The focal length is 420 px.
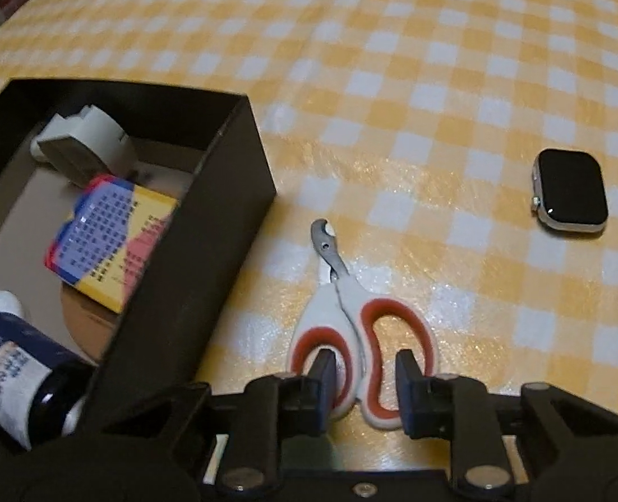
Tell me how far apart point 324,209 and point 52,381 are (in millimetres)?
147

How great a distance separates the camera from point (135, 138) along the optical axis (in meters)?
0.215

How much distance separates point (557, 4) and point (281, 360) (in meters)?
0.311

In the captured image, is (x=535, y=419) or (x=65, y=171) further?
(x=65, y=171)

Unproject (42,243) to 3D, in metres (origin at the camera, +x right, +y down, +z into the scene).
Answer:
(-0.170, -0.005, 0.225)

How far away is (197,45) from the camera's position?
0.276 meters

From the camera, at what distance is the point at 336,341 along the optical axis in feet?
0.554

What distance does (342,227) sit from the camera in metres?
0.199

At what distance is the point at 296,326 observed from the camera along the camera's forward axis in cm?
17.8

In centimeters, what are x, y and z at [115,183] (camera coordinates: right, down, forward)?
(-10.1, -3.4, 19.8)

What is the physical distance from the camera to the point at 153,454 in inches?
2.41

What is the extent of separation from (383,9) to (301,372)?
0.244 m

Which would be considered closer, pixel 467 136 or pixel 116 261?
pixel 116 261

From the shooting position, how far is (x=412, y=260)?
7.25 inches

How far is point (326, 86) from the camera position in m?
0.237

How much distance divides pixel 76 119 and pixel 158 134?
49 millimetres

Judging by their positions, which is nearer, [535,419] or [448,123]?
[535,419]

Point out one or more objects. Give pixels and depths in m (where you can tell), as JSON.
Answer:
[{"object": "black box", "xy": [180, 269], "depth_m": 0.150}, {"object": "dark blue bottle", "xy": [5, 370]}]
